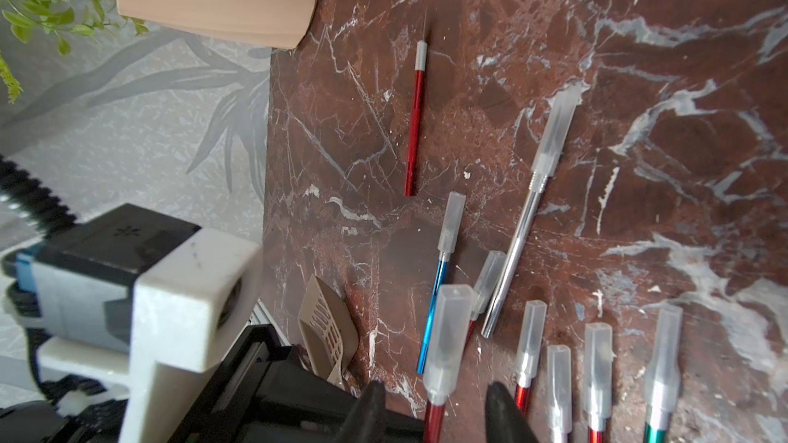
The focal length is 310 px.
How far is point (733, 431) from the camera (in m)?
0.123
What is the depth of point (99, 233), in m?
0.085
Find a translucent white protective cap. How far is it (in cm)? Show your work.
Pixel: (456, 294)
Endpoints: (429, 341), (463, 347)
Size in pixels = sqrt((463 - 429)^2 + (347 - 341)^2) = 35 px
Real size: about 1.2 cm
Distance from the camera = focal length * real size / size in pixels = 310 * 1.2 / 35 = 10.6 cm
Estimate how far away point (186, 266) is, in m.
0.087
